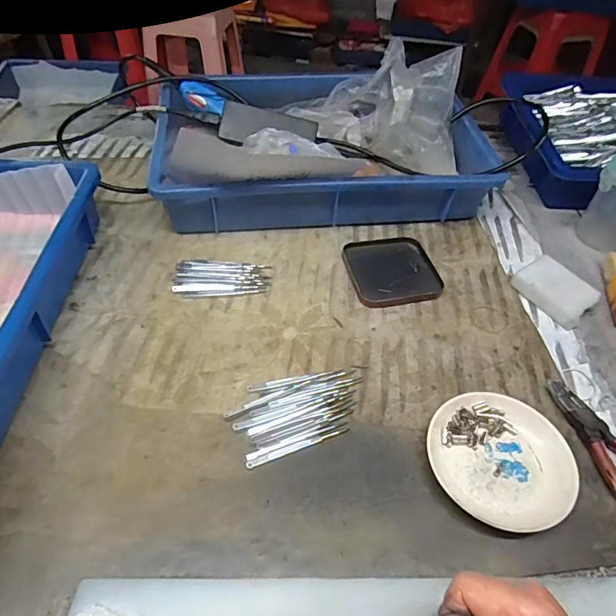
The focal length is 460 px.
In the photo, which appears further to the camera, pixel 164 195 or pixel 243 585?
pixel 164 195

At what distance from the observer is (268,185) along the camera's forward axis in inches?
20.88

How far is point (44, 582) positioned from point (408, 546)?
262 millimetres

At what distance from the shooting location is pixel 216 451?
0.39m

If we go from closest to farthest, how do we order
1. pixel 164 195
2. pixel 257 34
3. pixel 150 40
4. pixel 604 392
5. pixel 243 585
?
pixel 243 585, pixel 604 392, pixel 164 195, pixel 150 40, pixel 257 34

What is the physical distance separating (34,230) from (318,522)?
1.518 feet

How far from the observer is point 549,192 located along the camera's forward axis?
64.9 cm

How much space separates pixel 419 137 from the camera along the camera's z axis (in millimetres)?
599

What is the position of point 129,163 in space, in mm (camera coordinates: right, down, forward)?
(-256, -207, 652)

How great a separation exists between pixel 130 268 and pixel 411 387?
1.115 feet

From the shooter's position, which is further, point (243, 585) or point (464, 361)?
point (464, 361)

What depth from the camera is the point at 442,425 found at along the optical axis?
40.6 centimetres

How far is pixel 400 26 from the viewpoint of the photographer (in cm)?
207.8

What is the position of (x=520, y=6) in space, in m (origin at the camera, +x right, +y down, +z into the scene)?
(0.785, -1.114, 1.685)

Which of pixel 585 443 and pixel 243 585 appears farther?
pixel 585 443

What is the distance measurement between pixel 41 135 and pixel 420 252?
590 millimetres

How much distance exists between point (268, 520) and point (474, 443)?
190 millimetres

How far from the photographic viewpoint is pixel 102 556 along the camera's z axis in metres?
0.33

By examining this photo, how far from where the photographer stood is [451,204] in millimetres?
579

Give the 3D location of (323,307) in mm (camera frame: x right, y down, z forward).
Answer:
(17, -1, 509)

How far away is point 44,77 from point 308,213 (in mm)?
865

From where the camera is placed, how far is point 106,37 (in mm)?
1693

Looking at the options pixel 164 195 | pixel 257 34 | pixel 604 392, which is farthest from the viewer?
pixel 257 34
